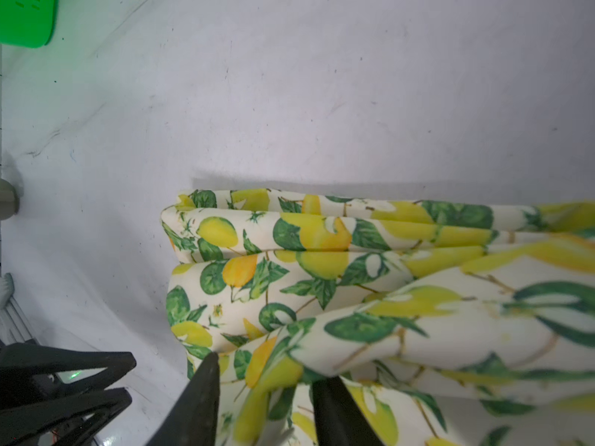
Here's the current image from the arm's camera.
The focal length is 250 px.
Could you estimate how much farther the point at (160, 134) is from the camera than the point at (376, 46)?
A: 0.064 m
B: 0.038 m
Answer: A
If I'm looking through this camera, how far away is the point at (549, 101)?
A: 0.220 m
B: 0.067 m
C: 0.099 m
D: 0.148 m
Answer: C
Between the point at (554, 177) and the point at (128, 82), which is further from where the shot was taken?
A: the point at (128, 82)
B: the point at (554, 177)
Answer: A
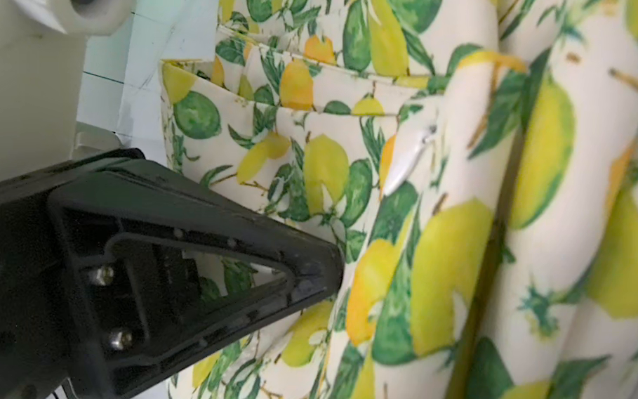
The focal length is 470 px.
Could you estimate how much farther the point at (62, 34) is from the camera than the point at (547, 116)?
A: 0.028 m
B: 0.093 m
C: 0.169 m
D: 0.051 m
Answer: B
If I'm looking through this camera, how far away is the point at (352, 173)?
A: 0.158 m
B: 0.097 m
Answer: A
Between the point at (629, 115) and the point at (193, 190), which is further from where the shot was taken?
A: the point at (193, 190)
B: the point at (629, 115)
Answer: A
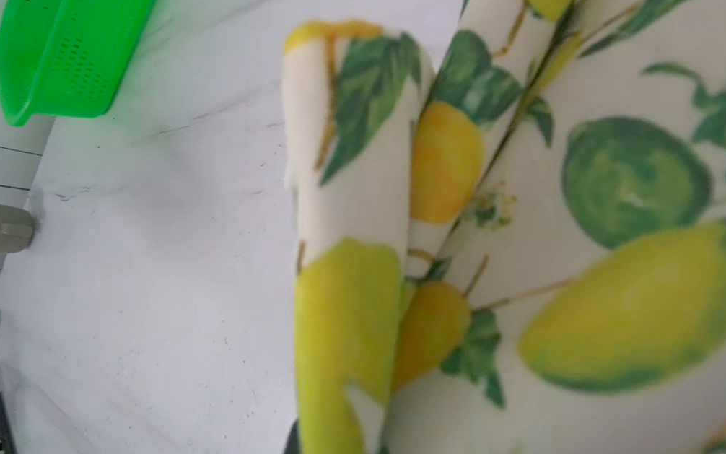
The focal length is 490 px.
Could you estimate how much farther the point at (183, 1) is from the camera than the point at (267, 169)?
A: 0.122 m
B: 0.207 m
Answer: A
If I'm looking through this camera, how far away is the point at (236, 386)?
A: 1.768 m
B: 0.175 m
C: 0.818 m
D: 0.378 m
Answer: D
Between the point at (94, 385) and the point at (218, 115), which is further from where the shot was taken?
A: the point at (218, 115)
B: the point at (94, 385)
Answer: B
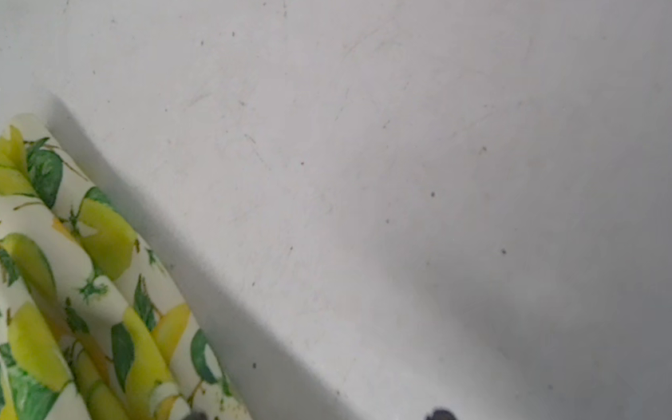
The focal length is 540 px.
If I'm looking through this camera, how far away is the point at (528, 279)?
A: 0.178 m
B: 0.124 m
Answer: B
Between the point at (610, 45) and the point at (6, 249), which is further from where the shot was taken?
A: the point at (610, 45)
B: the point at (6, 249)
Answer: B
